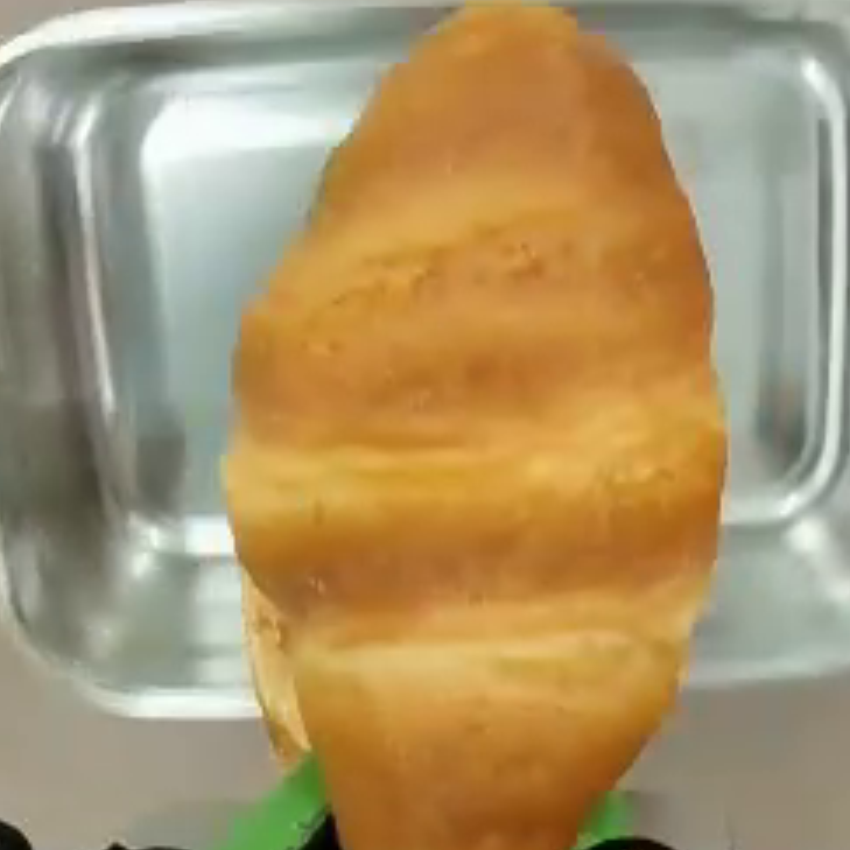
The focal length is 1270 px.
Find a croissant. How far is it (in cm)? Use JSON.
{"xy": [470, 445], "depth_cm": 10.9}
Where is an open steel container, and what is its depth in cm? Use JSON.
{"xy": [68, 379], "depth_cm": 25.7}
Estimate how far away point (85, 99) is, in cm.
23.8
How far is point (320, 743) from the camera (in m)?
0.112
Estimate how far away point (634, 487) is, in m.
0.110
